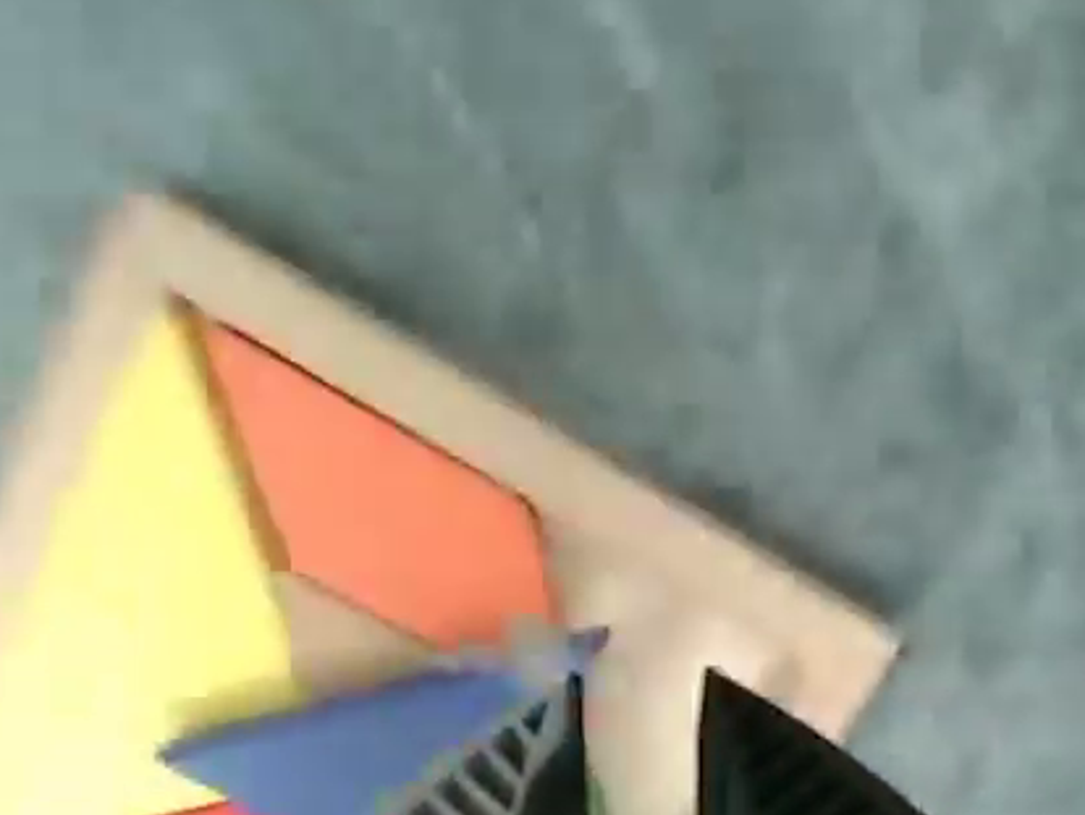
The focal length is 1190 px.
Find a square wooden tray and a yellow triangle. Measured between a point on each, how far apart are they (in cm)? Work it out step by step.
Square wooden tray: at (690, 598), depth ≈ 16.4 cm
Yellow triangle: at (148, 635), depth ≈ 16.4 cm
Gap in the image plane ≈ 7.5 cm
Depth gap = 16.4 - 16.4 = 0.0 cm
Total distance = √(gap in the image plane² + depth gap²) = √(7.5² + 0.0²) = 7.5 cm
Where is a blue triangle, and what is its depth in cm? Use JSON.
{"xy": [310, 769], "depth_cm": 16.2}
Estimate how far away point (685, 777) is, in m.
0.172
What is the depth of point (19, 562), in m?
0.164
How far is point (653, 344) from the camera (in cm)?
15.4
